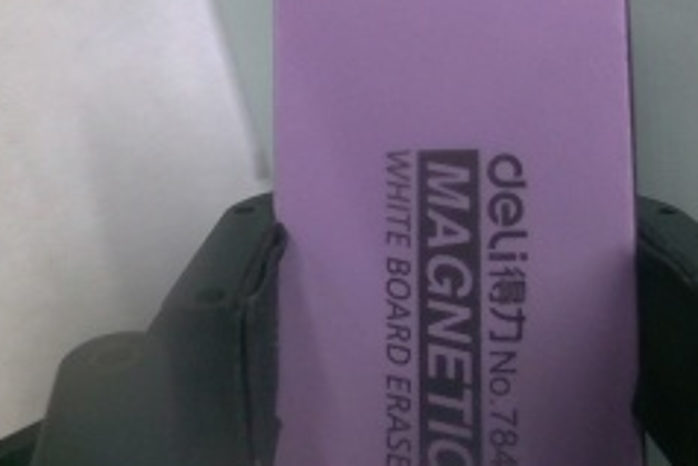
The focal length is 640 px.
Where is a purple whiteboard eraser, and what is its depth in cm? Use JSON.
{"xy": [461, 438], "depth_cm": 8.4}
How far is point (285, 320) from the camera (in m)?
0.09
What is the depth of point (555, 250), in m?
0.08
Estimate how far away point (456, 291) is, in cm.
8.5
